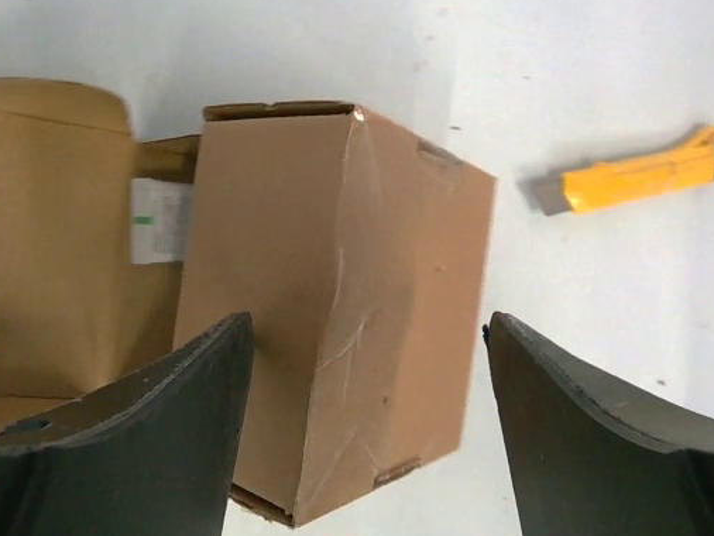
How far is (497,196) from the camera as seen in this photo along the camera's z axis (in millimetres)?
277

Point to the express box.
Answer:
(340, 305)

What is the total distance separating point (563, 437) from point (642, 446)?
0.03 metres

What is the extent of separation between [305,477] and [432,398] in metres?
0.07

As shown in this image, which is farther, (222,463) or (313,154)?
(313,154)

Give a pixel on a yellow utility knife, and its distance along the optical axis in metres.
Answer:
(637, 178), 0.291 metres

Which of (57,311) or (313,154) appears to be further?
(57,311)

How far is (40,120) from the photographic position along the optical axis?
204 millimetres

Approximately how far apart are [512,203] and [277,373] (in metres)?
0.17

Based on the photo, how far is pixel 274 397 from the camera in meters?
0.16

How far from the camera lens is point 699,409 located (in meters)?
0.34

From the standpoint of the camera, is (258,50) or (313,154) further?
(258,50)

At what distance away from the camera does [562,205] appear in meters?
0.28

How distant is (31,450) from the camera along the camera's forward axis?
5.7 cm

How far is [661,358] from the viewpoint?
0.32 meters

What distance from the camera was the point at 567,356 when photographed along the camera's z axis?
10.9 centimetres

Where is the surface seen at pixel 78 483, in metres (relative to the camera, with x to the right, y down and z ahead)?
(-0.032, 0.025, 0.064)

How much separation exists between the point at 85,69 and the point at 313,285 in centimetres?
13.6

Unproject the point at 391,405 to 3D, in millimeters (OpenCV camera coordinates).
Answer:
(12, 46, 185)
